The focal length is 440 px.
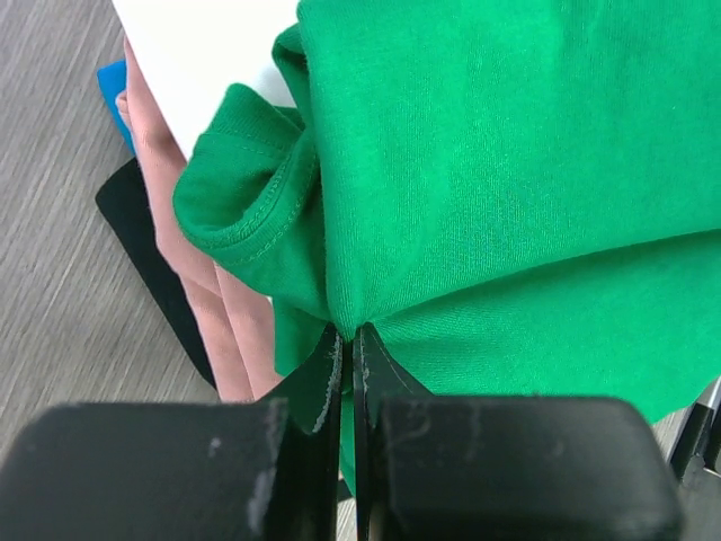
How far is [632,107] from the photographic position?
163 millimetres

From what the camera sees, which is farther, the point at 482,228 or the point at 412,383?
the point at 482,228

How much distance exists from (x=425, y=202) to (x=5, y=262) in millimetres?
197

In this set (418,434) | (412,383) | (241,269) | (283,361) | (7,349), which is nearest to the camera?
(418,434)

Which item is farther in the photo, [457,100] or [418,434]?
[457,100]

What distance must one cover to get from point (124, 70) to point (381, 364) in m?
0.182

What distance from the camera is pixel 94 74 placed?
207 mm

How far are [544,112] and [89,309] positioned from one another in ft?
0.714

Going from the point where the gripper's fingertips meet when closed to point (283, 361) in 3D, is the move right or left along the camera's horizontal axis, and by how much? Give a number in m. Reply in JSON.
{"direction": "left", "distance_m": 0.024}

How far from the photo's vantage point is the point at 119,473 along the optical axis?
30mm

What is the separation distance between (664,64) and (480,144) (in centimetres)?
8.6

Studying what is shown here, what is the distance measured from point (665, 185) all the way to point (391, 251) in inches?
4.72

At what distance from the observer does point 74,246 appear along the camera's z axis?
0.687 feet

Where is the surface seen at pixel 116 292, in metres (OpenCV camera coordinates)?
(-0.120, 0.010, 0.215)

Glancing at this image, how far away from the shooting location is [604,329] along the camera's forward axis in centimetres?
17.9

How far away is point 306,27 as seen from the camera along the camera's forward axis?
0.116 meters

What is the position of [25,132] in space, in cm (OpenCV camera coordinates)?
(-15.5, -6.5, 20.1)

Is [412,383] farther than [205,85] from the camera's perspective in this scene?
No

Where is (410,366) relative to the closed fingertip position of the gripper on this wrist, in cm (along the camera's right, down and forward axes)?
(2.0, 1.4, 0.5)

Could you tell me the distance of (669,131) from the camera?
167mm

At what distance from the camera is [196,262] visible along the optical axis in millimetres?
174

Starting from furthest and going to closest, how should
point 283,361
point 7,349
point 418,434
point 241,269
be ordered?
1. point 7,349
2. point 283,361
3. point 241,269
4. point 418,434

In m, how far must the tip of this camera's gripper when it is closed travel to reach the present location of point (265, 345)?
0.041

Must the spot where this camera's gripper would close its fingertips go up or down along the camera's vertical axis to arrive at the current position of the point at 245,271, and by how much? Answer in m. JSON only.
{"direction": "up", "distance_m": 0.019}

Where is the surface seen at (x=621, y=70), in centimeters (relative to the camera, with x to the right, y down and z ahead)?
(9.6, -7.5, 16.2)

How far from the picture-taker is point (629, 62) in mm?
162

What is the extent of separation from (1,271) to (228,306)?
0.391 ft
